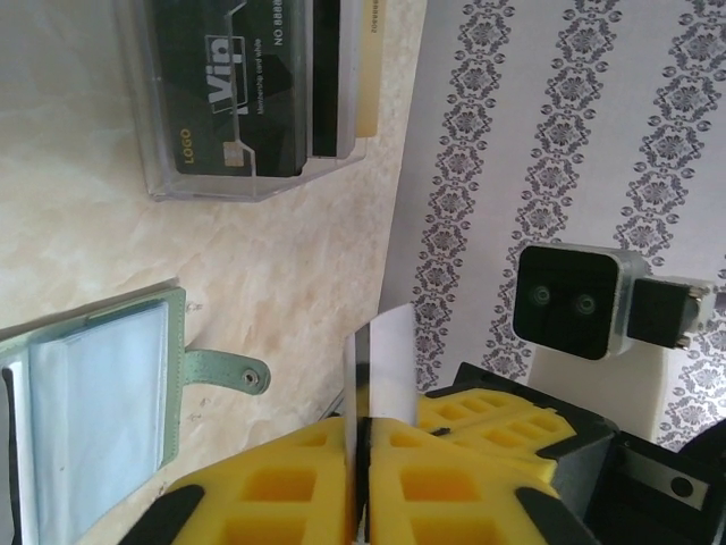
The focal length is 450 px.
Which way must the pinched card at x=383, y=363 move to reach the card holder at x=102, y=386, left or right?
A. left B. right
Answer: A.
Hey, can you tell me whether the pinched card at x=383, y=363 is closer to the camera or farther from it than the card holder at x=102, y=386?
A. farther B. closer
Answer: B.
